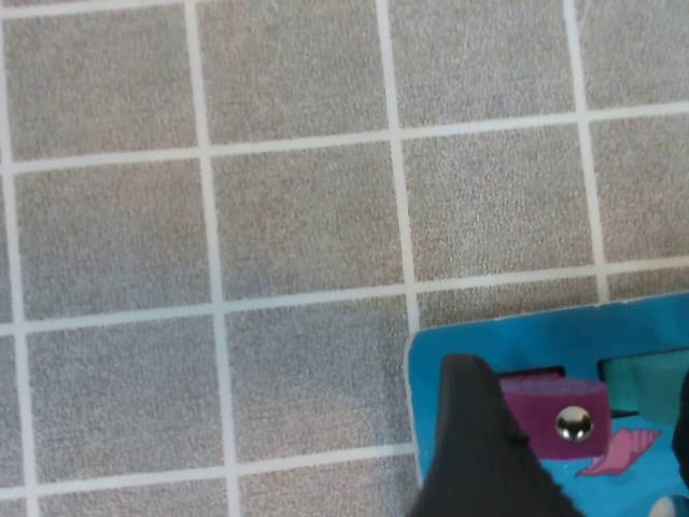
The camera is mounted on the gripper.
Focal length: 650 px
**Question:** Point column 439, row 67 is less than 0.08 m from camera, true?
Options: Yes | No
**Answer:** No

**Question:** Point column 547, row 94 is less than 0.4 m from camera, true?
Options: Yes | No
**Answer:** Yes

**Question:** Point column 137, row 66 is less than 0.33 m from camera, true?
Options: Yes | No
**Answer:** Yes

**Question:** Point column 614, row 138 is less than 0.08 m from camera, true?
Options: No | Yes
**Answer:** No

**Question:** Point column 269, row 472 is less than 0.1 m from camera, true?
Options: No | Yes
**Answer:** No

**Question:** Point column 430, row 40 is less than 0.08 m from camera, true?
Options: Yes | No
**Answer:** No

